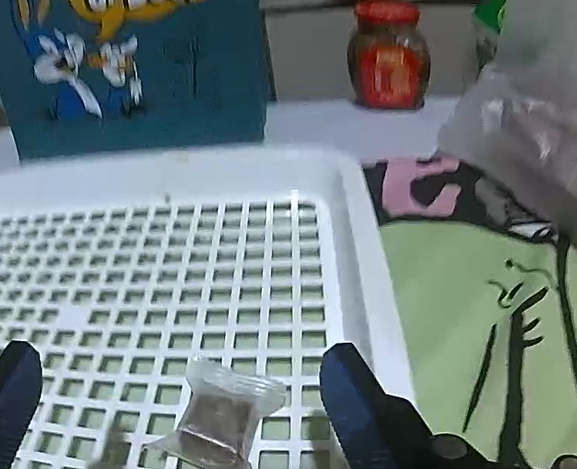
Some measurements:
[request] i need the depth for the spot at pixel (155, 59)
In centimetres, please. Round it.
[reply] 39 cm
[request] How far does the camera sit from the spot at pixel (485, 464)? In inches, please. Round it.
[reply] 3 in
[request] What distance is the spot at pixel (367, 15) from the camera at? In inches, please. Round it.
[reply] 16 in
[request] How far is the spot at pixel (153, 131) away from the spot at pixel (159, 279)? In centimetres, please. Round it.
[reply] 21 cm
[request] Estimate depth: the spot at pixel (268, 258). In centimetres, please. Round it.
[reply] 26 cm
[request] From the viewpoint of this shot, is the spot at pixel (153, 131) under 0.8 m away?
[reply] yep
